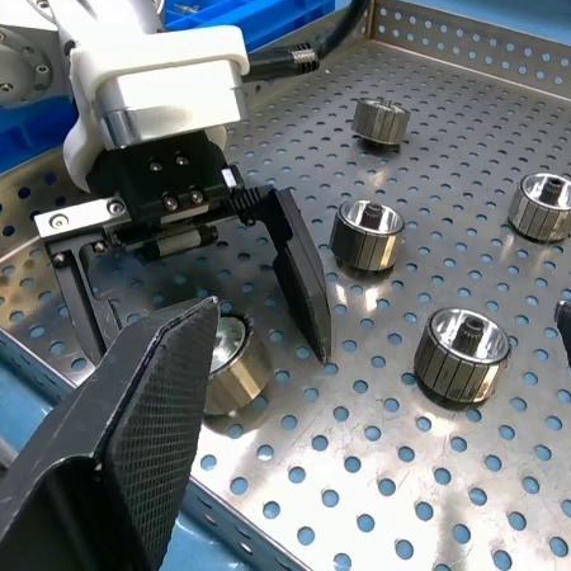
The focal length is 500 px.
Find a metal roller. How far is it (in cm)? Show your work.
Location: (463, 352)
Opposite edges: (420, 343), (501, 373)
Apparent size = √((501 − 420)² + (373 − 343)²) = 86 px
True size ≈ 3.4 cm
Depth = focal length × true size / apparent size = 500 × 3.4 / 86 = 19.8 cm
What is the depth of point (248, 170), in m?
0.32
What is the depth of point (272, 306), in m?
0.24
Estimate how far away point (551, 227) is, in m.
0.27
